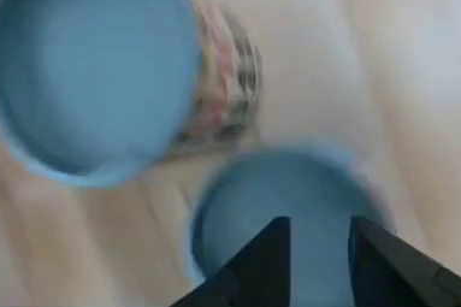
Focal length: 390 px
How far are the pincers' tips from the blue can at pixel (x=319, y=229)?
Roughly 3.9 cm.
